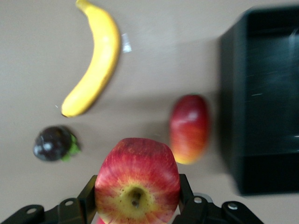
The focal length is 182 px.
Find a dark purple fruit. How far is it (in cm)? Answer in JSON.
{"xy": [54, 143], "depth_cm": 29.4}
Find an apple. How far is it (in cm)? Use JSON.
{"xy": [137, 179], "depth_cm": 11.8}
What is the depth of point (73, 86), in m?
0.318
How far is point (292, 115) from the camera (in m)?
0.320
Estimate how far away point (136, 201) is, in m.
0.121
